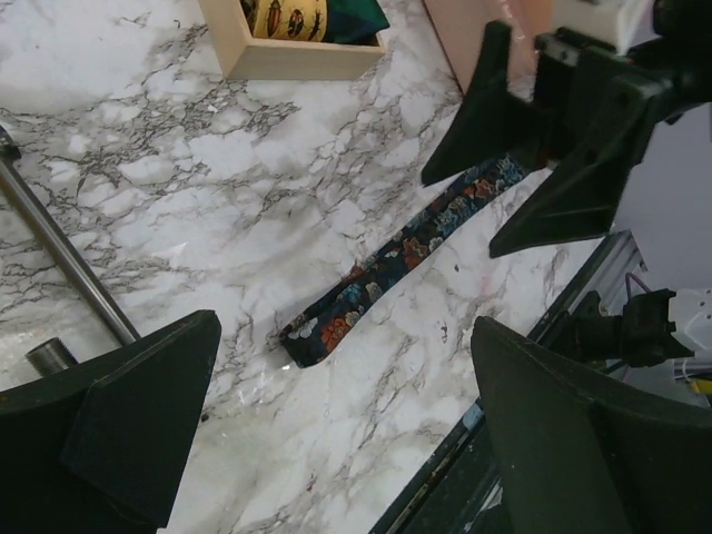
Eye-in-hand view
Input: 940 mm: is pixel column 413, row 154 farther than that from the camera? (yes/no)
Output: No
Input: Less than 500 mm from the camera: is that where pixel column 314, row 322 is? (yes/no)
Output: Yes
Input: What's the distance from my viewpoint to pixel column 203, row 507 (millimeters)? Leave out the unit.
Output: 318
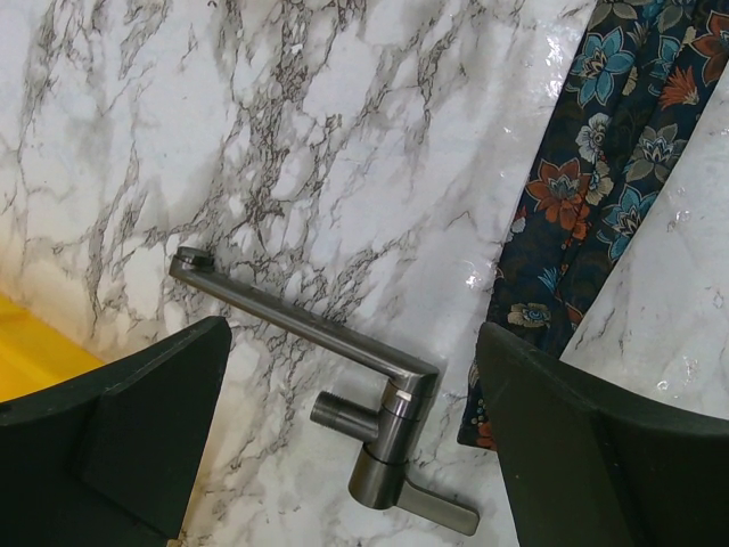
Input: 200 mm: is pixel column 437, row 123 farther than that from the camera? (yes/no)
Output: Yes
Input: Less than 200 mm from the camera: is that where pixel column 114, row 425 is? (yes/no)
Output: Yes
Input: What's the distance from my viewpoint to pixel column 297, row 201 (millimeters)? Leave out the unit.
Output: 297
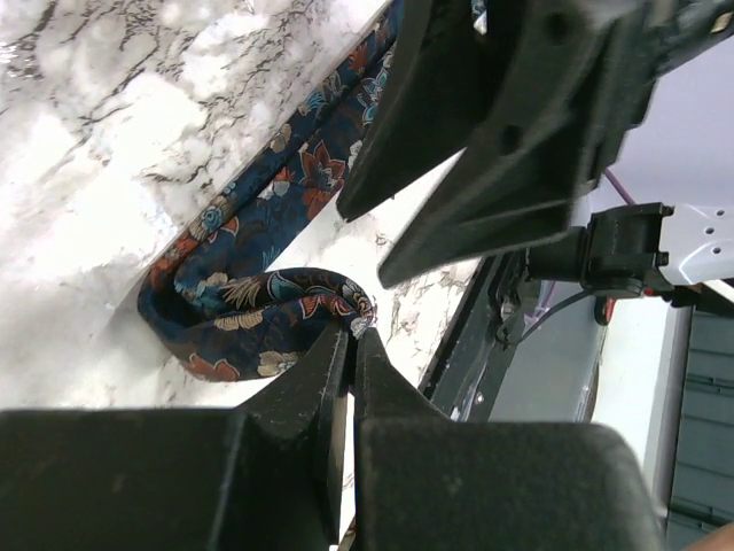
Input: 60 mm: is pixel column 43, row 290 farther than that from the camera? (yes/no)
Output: Yes
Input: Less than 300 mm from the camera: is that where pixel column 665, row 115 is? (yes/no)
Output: No
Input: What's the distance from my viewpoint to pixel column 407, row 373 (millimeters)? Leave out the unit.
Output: 343
